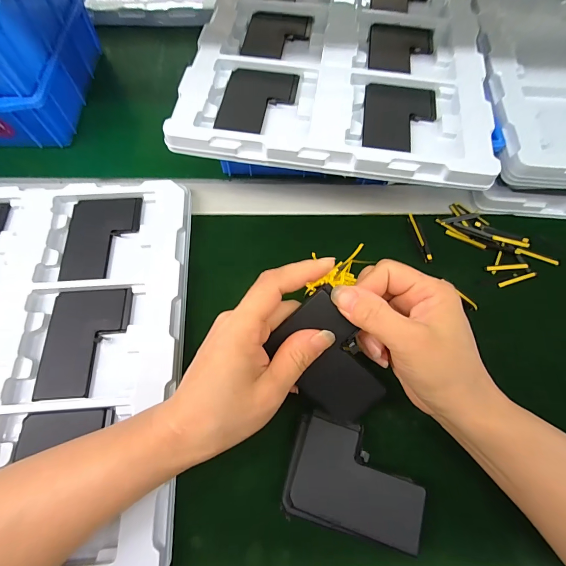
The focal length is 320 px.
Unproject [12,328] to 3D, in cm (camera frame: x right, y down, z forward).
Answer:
(-22.3, 3.7, 26.4)

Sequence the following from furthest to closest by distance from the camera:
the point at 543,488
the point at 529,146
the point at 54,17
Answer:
the point at 54,17, the point at 529,146, the point at 543,488

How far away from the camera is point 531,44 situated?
36.0cm

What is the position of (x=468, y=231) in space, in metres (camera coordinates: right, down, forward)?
(0.189, -0.052, 0.326)

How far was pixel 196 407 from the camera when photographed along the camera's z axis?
0.182 metres

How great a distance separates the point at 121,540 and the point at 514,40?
0.587 meters

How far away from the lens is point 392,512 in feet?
0.717

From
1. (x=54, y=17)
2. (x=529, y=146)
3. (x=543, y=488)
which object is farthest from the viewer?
(x=54, y=17)

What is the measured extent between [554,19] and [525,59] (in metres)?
0.091

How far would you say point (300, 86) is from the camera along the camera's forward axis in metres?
0.306

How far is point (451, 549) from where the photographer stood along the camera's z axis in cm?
22.6

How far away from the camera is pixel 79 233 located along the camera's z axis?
1.013ft

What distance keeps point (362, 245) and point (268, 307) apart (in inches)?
6.58

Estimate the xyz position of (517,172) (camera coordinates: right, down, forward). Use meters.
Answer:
(0.213, -0.101, 0.292)

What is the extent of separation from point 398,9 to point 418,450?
17.79 inches

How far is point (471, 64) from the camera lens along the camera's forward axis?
0.316 m

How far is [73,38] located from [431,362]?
493 millimetres

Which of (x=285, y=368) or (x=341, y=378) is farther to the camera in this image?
(x=341, y=378)

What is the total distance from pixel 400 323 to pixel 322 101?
217mm

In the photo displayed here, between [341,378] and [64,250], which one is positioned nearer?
[341,378]

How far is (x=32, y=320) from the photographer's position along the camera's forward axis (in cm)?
27.0

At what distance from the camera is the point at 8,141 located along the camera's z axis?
355mm

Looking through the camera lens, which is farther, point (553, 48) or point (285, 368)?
point (553, 48)
